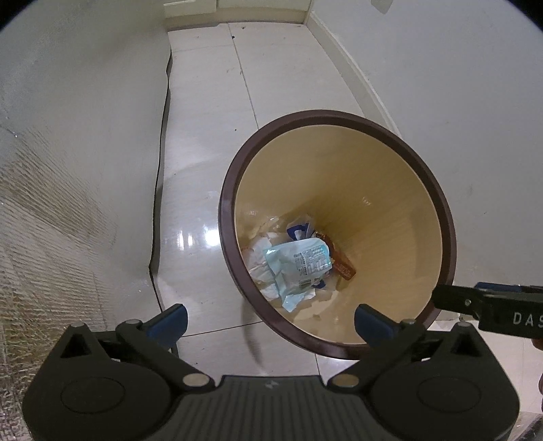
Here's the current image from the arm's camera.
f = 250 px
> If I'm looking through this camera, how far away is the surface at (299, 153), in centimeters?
27.8 centimeters
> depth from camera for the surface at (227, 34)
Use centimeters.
62.4 centimeters
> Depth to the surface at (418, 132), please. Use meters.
0.442 meters
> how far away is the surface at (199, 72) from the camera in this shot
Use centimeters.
55.5 centimeters
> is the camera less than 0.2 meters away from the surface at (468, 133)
No
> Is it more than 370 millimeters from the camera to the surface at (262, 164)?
No
